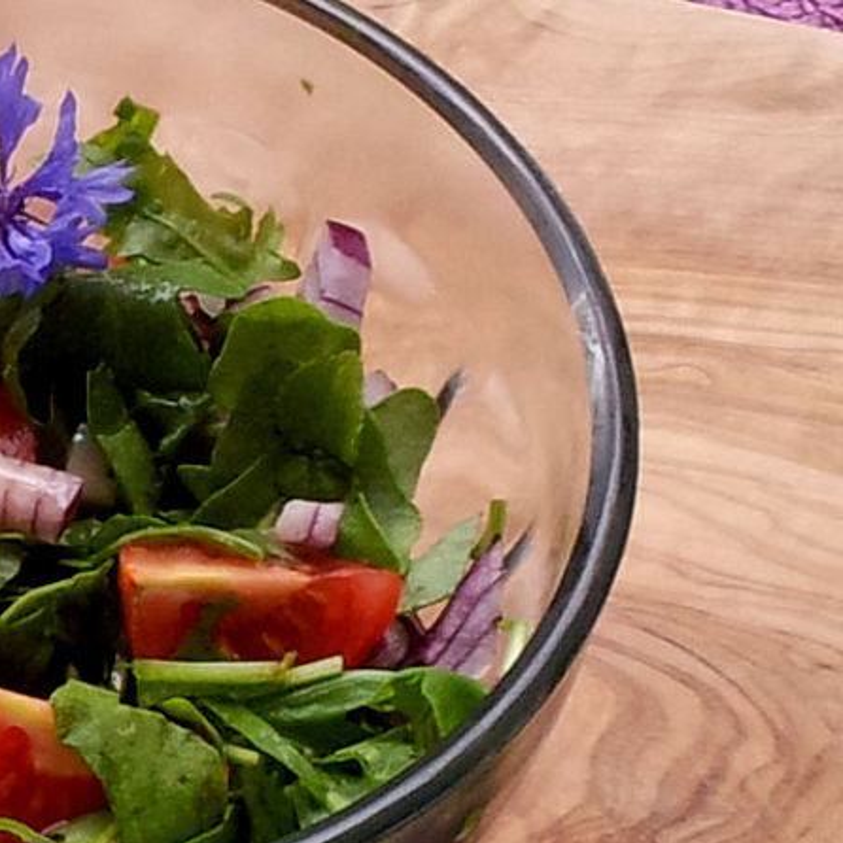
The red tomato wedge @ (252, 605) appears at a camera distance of 45.6cm.
